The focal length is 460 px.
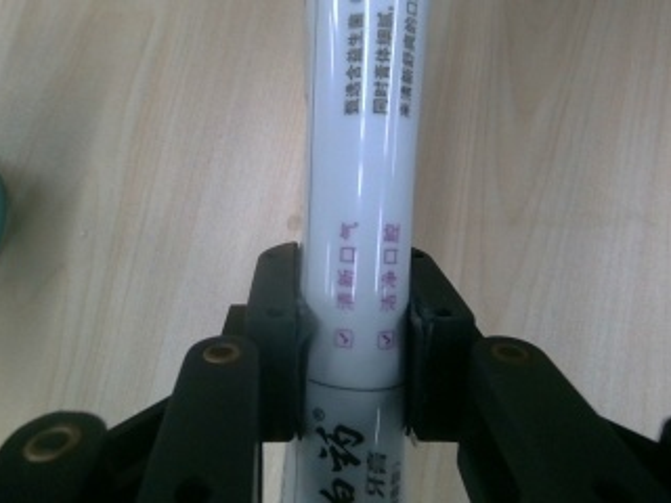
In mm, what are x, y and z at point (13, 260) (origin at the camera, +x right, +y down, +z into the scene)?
(-129, 4, 172)

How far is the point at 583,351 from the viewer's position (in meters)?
0.171

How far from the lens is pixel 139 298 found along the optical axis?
171 mm

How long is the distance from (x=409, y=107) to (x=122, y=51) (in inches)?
6.39

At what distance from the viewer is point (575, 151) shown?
0.184m

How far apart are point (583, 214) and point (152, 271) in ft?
0.547

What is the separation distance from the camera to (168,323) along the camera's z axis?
17.0cm

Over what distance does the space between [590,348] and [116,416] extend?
176 mm

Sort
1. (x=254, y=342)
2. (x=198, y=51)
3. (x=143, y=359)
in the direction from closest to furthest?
(x=254, y=342) → (x=143, y=359) → (x=198, y=51)

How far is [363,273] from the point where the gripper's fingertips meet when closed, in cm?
3.6

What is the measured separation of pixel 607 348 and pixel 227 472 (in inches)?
6.49

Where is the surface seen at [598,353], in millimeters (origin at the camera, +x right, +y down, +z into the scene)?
(94, 37, 171)

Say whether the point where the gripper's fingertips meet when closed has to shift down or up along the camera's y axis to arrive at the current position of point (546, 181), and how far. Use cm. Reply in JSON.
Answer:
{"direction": "up", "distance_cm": 3.5}

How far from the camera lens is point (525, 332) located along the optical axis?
0.172 meters

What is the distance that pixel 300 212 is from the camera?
0.178 m

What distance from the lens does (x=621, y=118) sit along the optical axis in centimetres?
18.6

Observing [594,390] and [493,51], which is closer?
[594,390]

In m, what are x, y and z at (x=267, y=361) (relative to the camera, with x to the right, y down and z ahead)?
(-0.011, 0.018, 0.074)

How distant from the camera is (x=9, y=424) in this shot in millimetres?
162

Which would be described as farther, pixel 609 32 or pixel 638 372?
pixel 609 32

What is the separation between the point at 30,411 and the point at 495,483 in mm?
173

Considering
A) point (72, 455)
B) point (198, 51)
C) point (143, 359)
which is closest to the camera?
point (72, 455)

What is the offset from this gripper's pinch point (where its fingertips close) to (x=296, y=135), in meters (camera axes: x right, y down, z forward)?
(-0.016, -0.055, 0.069)

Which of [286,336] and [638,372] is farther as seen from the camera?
[638,372]

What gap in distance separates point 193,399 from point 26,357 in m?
0.149

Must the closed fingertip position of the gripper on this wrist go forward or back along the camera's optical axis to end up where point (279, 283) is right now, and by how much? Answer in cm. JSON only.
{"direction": "back", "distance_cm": 2.9}

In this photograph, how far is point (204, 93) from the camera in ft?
0.606
